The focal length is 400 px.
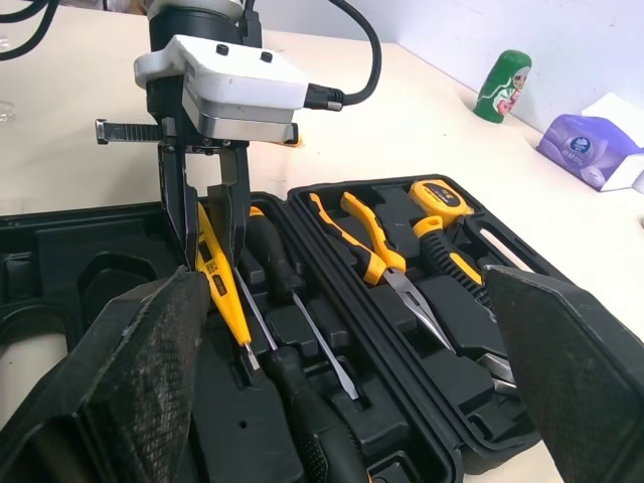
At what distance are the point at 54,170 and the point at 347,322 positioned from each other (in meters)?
0.263

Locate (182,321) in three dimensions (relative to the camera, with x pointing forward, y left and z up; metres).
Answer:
(0.080, 0.028, -0.016)

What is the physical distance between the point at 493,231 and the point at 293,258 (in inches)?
7.64

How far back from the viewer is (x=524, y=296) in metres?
0.081

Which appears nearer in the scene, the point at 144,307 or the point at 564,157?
the point at 144,307

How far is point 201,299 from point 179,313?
0.77 inches

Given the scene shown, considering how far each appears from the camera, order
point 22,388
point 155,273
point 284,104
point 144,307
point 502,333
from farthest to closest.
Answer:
1. point 155,273
2. point 22,388
3. point 284,104
4. point 502,333
5. point 144,307

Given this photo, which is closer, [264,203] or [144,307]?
[144,307]

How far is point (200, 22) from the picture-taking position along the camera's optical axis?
0.193 meters

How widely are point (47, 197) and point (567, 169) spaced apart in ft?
2.109

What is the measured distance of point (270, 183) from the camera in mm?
372

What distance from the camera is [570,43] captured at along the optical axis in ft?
2.096

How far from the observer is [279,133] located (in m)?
0.162

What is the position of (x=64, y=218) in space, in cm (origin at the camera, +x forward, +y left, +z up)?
(24.2, 15.8, 1.5)

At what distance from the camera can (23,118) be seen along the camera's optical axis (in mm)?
357

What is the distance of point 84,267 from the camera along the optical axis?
22.6cm

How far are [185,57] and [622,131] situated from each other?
0.642 m

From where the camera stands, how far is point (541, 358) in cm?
7.4

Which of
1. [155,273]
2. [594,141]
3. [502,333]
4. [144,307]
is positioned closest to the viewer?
[144,307]

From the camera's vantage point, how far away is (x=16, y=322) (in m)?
0.191

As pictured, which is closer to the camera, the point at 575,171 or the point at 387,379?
the point at 387,379

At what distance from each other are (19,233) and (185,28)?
6.09 inches

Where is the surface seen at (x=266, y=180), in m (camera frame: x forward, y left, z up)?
(0.375, 0.053, 0.059)
